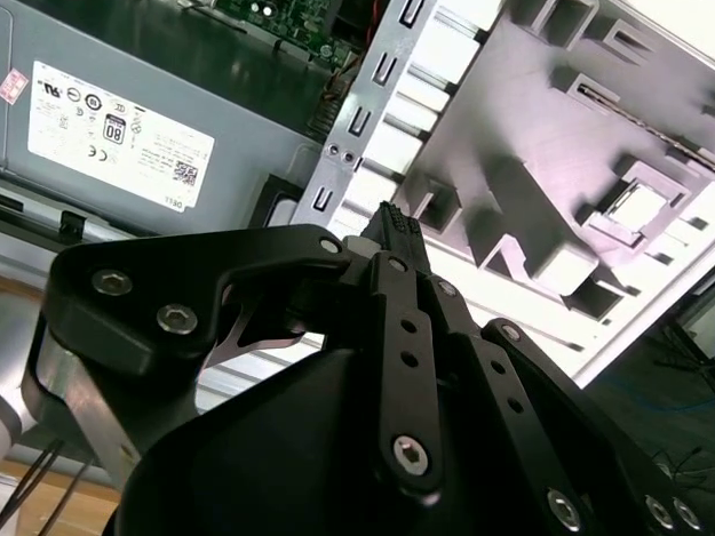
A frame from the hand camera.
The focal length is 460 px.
**Guess how far point (651, 417) is from the lens. [cm]**
173.8 cm

**I'm wondering how far point (590, 15) is from point (559, 176). [cm]**
12.5 cm

**What distance separates point (570, 373) from the camera, in cm?**
48.7 cm

**Point (559, 176) vs point (110, 181): how much deeper into the scene is the first, in cm?**
14.9 cm

**Depth to point (29, 78), please. [cm]**
18.8 cm

**In this picture, how far from the camera is point (590, 15), in cm?**
26.7 cm

**distance point (651, 417) and point (29, 78)
[cm]**
211.3 cm

**Estimate depth: point (570, 370). [cm]**
48.6 cm

